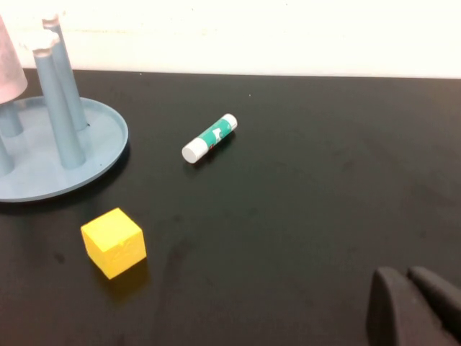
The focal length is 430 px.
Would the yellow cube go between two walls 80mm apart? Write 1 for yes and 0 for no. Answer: 1
